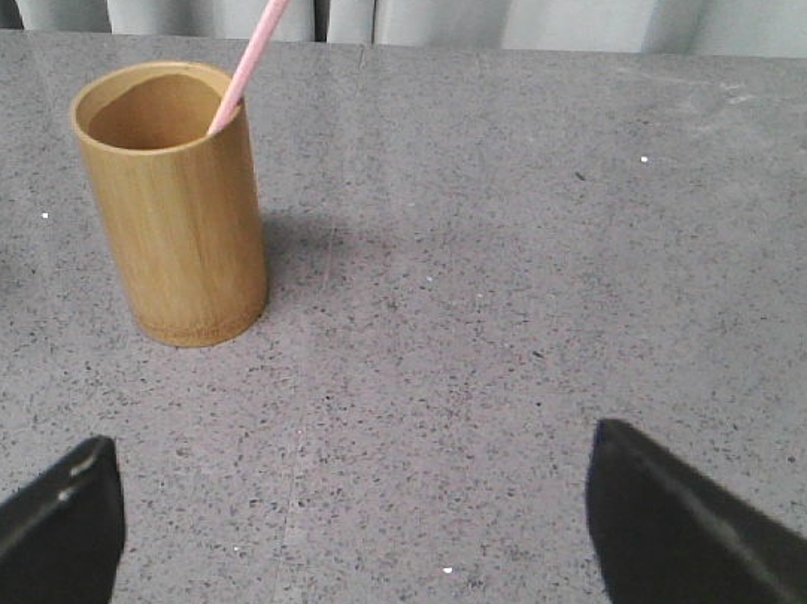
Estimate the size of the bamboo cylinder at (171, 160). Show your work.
Actual size ≈ 14.6 cm
Edge pixels: (142, 64), (226, 339)
Size in pixels = √((226 − 142)² + (339 − 64)²) = 288 px
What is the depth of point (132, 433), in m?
0.358
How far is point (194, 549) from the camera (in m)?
0.317
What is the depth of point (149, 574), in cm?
30.9
